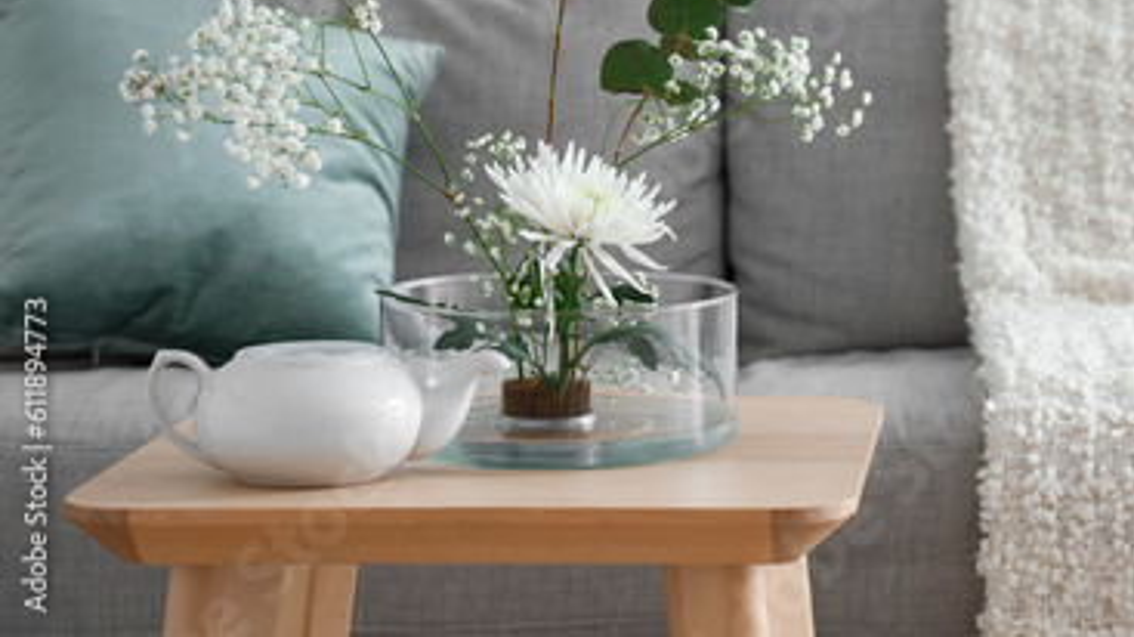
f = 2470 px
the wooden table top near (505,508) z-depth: 51 in.
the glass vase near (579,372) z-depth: 55 in.
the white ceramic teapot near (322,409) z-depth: 52 in.
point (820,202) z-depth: 87 in.
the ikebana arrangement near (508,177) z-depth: 56 in.
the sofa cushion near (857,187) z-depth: 87 in.
